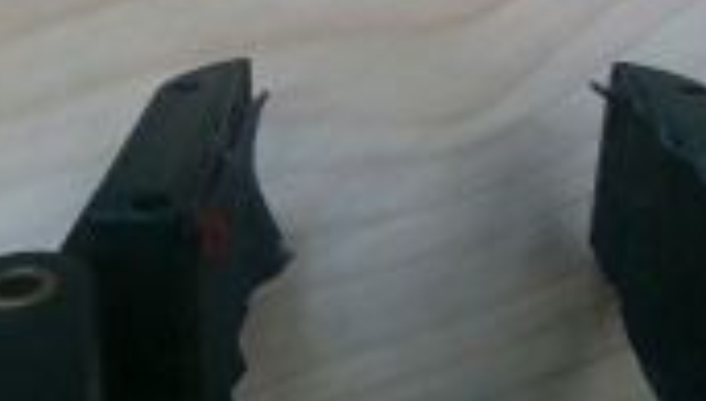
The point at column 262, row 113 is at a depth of 12.0 cm.
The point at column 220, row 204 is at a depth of 8.0 cm.
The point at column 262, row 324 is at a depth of 11.1 cm.
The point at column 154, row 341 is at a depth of 7.5 cm.
